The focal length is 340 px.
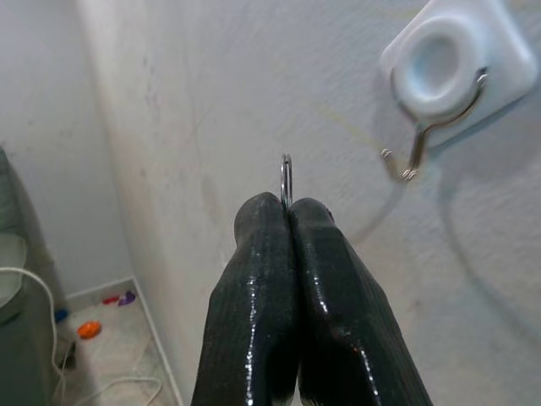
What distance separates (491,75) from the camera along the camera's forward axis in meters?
0.102

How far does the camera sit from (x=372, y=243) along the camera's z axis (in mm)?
162

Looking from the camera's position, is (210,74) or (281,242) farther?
(210,74)

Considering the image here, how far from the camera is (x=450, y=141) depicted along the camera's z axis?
0.117 meters

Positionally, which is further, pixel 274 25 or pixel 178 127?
pixel 178 127

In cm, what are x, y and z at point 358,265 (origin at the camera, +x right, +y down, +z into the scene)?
(1.7, 1.2, 6.7)

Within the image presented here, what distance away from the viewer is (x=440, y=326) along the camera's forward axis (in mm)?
137

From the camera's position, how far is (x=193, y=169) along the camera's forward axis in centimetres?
40.6

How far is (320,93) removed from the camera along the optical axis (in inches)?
6.82

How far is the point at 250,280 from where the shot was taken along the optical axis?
6.1 centimetres

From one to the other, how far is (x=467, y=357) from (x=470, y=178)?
0.068m

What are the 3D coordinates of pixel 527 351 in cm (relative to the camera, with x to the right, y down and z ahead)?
(8.2, 4.8, 11.0)

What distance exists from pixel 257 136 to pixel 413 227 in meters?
0.136

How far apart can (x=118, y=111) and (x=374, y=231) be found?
85.7cm

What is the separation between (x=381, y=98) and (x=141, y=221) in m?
0.900

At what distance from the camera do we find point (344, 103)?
0.160 meters

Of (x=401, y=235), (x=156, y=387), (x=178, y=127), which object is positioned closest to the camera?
(x=401, y=235)

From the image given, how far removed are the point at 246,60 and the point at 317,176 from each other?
10.4cm

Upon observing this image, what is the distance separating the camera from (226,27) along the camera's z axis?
0.830 feet

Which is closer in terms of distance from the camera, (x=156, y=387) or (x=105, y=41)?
(x=105, y=41)

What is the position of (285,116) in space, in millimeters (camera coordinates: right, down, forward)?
(9, -51, 206)

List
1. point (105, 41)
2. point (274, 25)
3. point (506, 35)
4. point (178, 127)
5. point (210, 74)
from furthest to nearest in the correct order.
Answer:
1. point (105, 41)
2. point (178, 127)
3. point (210, 74)
4. point (274, 25)
5. point (506, 35)

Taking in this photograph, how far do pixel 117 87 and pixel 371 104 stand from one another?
79.6 cm
